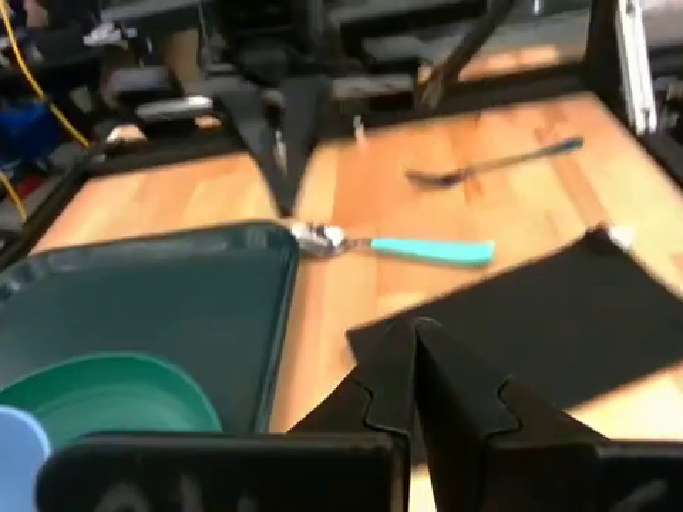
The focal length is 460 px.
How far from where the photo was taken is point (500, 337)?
0.34m

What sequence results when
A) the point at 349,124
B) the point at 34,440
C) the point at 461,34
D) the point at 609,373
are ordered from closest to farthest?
the point at 34,440
the point at 609,373
the point at 349,124
the point at 461,34

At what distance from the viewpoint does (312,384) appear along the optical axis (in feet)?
1.14

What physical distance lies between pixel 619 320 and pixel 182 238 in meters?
0.41

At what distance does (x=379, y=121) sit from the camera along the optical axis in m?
0.61

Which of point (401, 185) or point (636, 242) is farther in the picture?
point (401, 185)

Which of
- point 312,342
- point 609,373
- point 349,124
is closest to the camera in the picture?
point 609,373

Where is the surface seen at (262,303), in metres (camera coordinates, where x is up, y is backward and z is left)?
(-0.043, -0.413, 0.070)

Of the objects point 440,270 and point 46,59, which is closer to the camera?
point 440,270

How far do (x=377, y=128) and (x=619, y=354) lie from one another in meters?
0.41

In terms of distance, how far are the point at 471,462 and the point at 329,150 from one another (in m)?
0.57

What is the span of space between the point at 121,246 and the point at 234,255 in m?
0.13

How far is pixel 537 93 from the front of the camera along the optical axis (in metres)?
0.58

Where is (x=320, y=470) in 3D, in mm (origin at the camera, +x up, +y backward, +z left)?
(-17, -36, 2)

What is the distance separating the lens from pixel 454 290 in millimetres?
378

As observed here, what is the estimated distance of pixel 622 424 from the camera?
0.28 m

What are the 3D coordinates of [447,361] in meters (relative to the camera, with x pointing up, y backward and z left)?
(-0.019, -0.080, -0.019)

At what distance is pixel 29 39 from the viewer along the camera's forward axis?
170.0 centimetres

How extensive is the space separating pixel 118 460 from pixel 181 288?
43.8cm

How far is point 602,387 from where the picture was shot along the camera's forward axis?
0.963ft

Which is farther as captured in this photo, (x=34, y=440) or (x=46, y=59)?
(x=46, y=59)

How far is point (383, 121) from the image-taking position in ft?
2.01

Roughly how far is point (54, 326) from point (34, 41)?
171.8 centimetres
